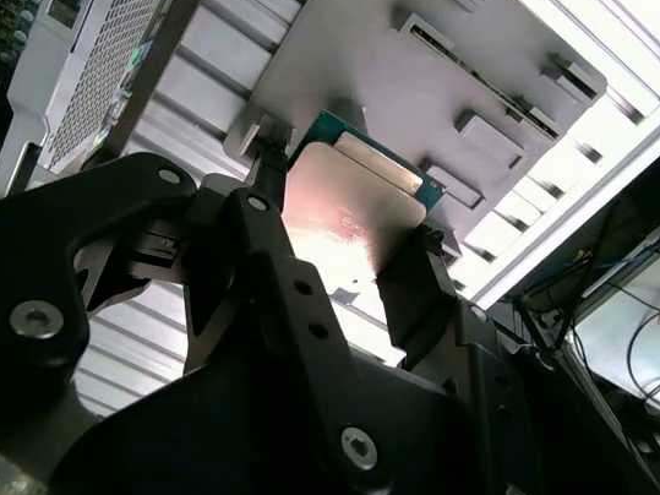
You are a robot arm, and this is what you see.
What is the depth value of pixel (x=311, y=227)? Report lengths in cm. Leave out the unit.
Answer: 14.5
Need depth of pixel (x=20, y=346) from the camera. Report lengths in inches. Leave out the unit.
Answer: 2.3
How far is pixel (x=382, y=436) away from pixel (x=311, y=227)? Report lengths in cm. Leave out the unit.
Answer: 8.5
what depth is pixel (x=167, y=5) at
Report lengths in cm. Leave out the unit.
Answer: 30.7
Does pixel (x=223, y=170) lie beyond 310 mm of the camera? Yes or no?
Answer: Yes.
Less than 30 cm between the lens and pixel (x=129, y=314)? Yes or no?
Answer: No.
